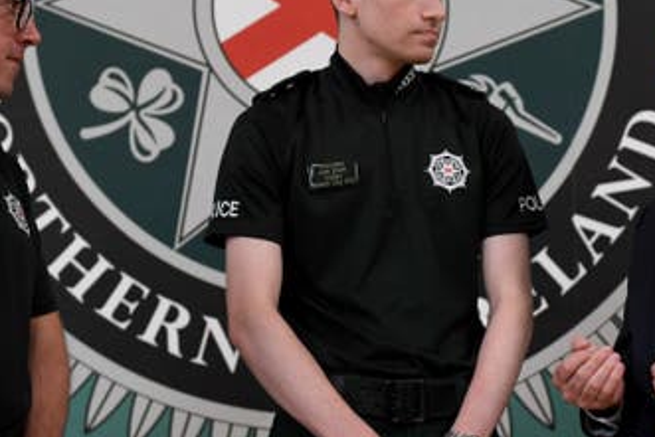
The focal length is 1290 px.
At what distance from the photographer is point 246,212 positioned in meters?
2.43

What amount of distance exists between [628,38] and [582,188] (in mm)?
401

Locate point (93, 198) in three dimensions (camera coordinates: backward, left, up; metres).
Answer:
(-3.32, 0.60, 0.05)

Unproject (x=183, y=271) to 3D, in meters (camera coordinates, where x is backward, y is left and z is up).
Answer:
(-3.30, 0.37, -0.14)

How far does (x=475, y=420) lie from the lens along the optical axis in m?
2.33

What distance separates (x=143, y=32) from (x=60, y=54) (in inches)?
8.7

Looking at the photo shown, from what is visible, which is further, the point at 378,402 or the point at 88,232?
the point at 88,232

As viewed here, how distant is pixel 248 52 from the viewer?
3.32 m

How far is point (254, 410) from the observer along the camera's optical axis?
3.27 m

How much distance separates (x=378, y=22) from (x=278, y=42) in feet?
2.78

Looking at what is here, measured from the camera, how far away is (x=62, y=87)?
333 cm

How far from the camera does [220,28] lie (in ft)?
10.9

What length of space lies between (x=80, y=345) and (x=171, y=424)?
0.30 meters

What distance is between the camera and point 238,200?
2.45 m

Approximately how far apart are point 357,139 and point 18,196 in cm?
66

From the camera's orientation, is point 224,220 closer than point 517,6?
Yes

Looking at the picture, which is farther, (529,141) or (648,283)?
(529,141)

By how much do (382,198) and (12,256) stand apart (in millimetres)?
725

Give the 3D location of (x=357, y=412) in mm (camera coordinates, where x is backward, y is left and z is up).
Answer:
(-2340, -54, -348)

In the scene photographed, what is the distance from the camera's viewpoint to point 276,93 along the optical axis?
257 centimetres

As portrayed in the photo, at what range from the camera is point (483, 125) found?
258cm
